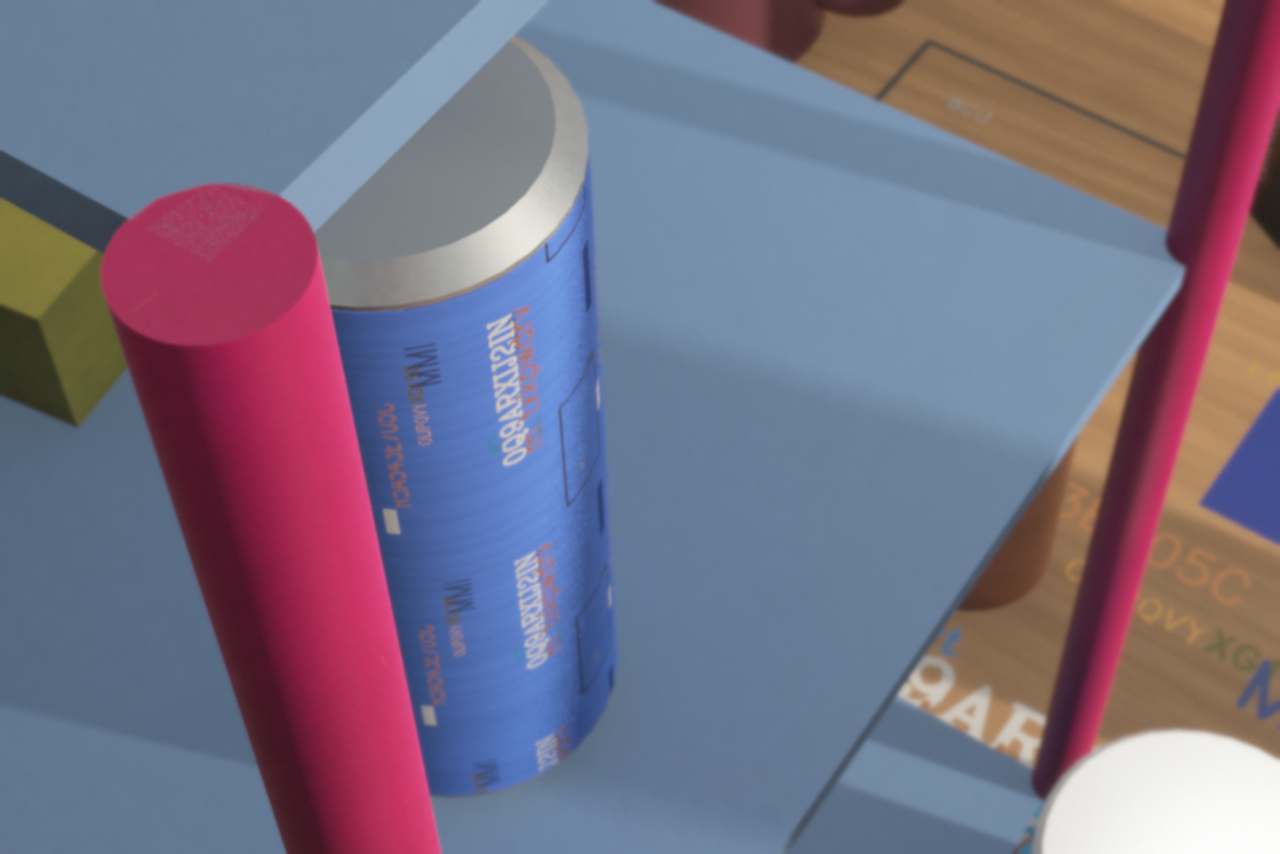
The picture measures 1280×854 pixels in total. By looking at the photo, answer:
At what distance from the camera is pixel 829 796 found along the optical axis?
62.4 centimetres

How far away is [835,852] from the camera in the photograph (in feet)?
2.014

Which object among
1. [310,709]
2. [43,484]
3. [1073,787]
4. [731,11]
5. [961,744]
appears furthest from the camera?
[731,11]

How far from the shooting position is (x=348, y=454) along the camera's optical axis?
16.1cm

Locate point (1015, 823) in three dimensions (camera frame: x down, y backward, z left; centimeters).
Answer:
(11.0, -61.8, -10.4)

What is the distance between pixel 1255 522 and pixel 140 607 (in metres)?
0.400

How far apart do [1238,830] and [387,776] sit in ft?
1.190

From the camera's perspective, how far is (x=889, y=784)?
0.626 metres

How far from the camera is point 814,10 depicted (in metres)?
0.803

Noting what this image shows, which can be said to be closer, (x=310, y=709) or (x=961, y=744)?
(x=310, y=709)

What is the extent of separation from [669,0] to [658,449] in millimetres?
388

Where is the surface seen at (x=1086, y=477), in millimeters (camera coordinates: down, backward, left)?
(16, -696, -140)

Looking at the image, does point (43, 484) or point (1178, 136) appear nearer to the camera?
point (43, 484)

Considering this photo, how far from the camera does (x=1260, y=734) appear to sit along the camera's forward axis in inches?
25.20

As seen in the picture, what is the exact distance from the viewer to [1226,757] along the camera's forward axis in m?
0.524

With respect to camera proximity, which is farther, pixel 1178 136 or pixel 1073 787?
pixel 1178 136

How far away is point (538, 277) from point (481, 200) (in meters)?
0.012

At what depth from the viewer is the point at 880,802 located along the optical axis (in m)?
0.623

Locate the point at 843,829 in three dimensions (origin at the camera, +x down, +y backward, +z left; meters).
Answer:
(0.112, -0.618, -0.057)

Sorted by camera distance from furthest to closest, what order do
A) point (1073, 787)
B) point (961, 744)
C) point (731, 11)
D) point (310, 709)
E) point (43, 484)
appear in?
point (731, 11) → point (961, 744) → point (1073, 787) → point (43, 484) → point (310, 709)

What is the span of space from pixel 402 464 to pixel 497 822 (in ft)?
0.321

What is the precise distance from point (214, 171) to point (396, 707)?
0.182 ft

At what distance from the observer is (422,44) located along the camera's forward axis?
0.159 metres
